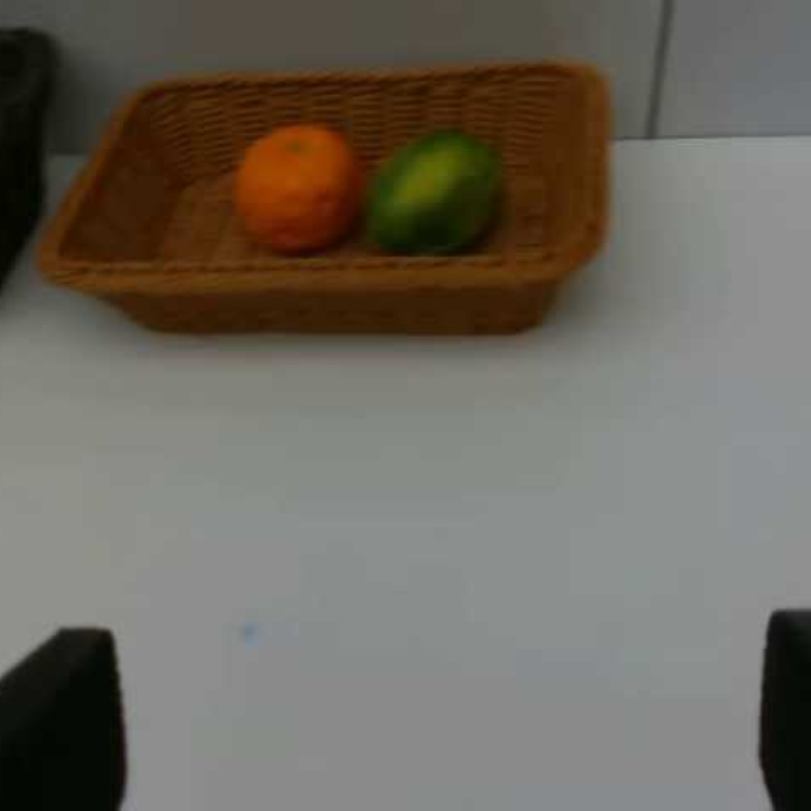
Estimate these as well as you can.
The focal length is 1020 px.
What's the real length of the orange-tan basket, longest dimension? It's about 286 mm long.
Quick one: depth of the orange-tan basket? Depth: 569 mm.
